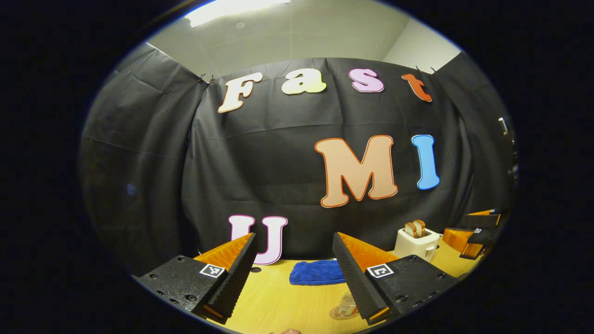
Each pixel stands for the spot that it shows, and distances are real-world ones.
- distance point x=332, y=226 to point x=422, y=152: 22.5 inches
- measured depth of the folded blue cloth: 16.3 inches
